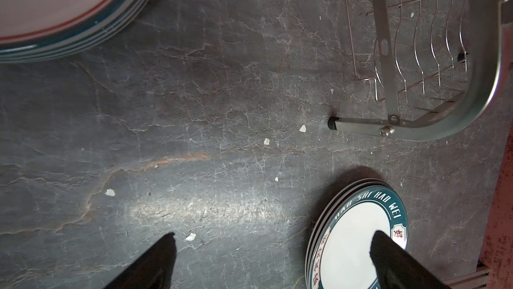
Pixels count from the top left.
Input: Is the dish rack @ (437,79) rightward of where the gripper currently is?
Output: Yes.
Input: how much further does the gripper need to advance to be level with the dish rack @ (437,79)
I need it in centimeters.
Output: That'd be 27.7 centimeters.
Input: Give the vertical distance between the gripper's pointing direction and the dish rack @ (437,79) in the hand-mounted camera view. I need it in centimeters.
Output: Roughly 0.8 centimeters up.
